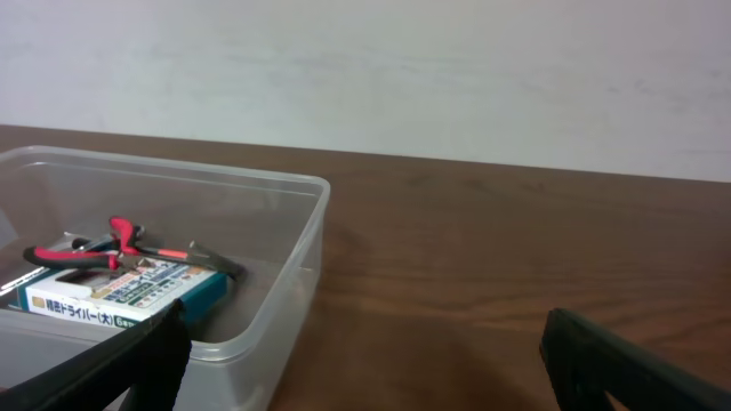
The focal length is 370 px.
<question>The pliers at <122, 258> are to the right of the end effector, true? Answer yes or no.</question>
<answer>no</answer>
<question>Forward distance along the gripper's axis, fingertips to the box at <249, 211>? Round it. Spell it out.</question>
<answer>twenty-four centimetres</answer>
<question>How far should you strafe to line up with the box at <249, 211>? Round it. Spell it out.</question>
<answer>left by eleven centimetres</answer>
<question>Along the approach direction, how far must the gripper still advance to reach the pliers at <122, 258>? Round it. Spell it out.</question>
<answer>nineteen centimetres</answer>
